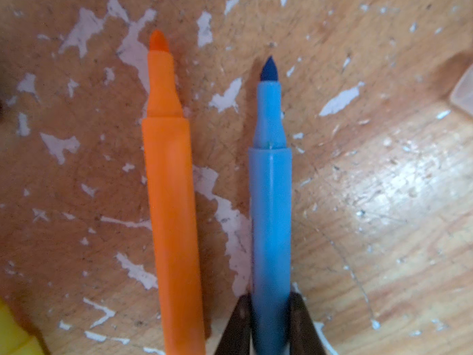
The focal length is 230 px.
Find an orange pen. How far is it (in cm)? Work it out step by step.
Pixel: (172, 219)
Opposite edges: (149, 205), (194, 201)
Size in pixels = √((194 − 149)² + (205 − 201)²) = 45 px
Real size ≈ 1.6 cm
Depth = focal length × real size / size in pixels = 230 × 1.6 / 45 = 8.2 cm
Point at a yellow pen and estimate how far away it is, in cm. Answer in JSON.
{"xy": [17, 351], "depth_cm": 10.6}
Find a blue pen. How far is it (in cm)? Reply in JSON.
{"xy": [271, 209], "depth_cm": 7.7}
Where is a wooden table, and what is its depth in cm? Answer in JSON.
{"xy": [430, 262], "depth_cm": 8.8}
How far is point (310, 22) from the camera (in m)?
0.077
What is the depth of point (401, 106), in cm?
7.9
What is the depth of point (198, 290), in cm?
9.1
